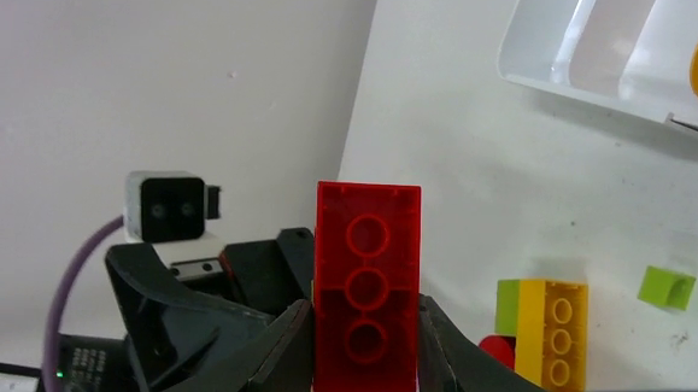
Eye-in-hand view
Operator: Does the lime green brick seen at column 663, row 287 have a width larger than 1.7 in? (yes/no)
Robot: no
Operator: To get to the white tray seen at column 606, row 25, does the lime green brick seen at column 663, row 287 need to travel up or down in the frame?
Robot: up
